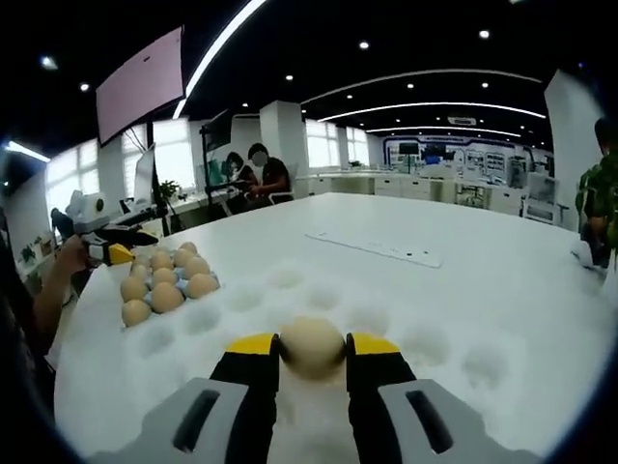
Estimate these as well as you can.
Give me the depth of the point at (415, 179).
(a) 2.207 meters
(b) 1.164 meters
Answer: (a)
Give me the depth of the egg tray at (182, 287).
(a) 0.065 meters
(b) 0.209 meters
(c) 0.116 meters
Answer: (b)
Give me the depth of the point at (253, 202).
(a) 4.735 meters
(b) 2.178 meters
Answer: (b)
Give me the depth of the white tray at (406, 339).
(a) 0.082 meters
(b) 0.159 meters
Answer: (b)
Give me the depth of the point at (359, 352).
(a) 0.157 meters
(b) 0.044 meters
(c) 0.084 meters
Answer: (c)
